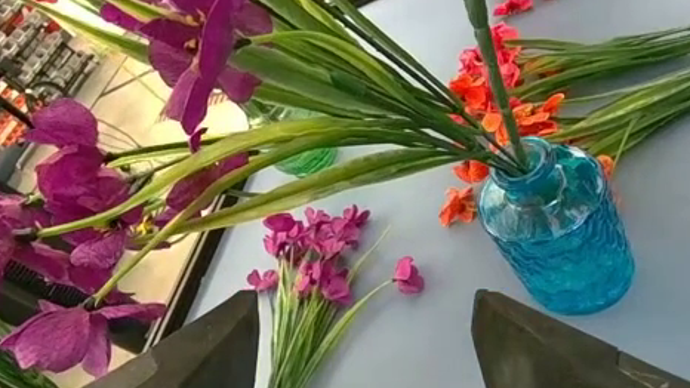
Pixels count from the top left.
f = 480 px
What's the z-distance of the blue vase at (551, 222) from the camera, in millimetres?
Approximately 227 mm
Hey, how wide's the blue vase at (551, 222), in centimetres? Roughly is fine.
Approximately 6 cm
